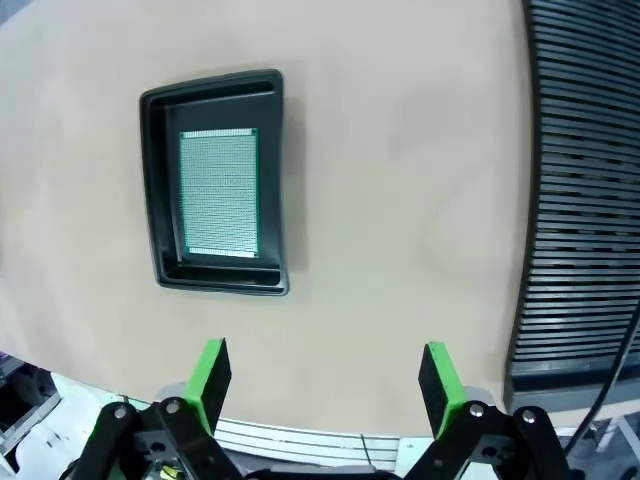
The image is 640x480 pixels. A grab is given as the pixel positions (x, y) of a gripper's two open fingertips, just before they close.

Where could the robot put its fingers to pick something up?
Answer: [[263, 206], [311, 223]]

